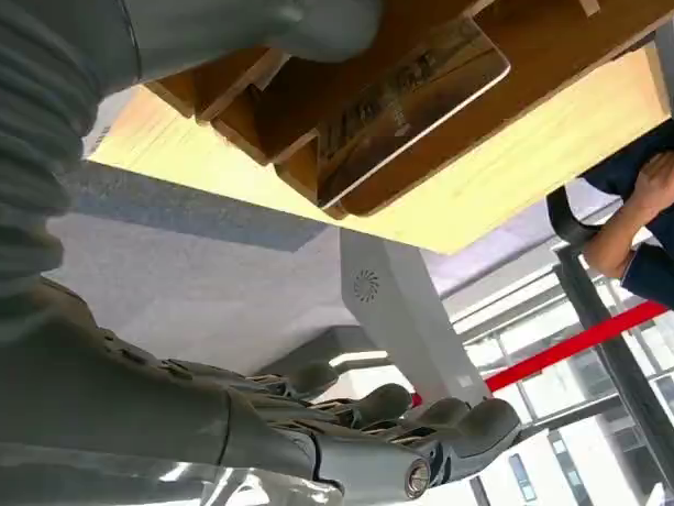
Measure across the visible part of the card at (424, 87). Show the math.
True span ≈ 5.3 cm
Edge pixels: (317, 167), (490, 39)
Span in the image = √((490 − 317)² + (167 − 39)²) = 215 px
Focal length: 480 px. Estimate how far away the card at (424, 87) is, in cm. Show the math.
Depth = focal length × true span / span in the image = 480 × 5.3 / 215 = 11.8 cm
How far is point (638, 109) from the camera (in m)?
0.436
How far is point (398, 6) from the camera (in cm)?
13.4
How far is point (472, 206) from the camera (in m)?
0.519
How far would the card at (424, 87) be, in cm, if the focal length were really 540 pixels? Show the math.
Depth = focal length × true span / span in the image = 540 × 5.3 / 215 = 13.3 cm
